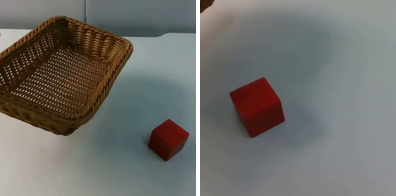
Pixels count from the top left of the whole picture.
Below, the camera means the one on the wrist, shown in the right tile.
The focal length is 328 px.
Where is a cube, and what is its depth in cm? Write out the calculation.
Pixel: (256, 106)
Opposite edges: (247, 84), (270, 128)
Size in the image = √((270 - 247)² + (128 - 84)²) = 50 px
Real size ≈ 6.8 cm
Depth = focal length × real size / size in the image = 328 × 6.8 / 50 = 44.6 cm
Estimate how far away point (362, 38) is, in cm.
56.6
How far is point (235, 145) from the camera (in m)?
0.43
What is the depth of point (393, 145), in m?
0.43
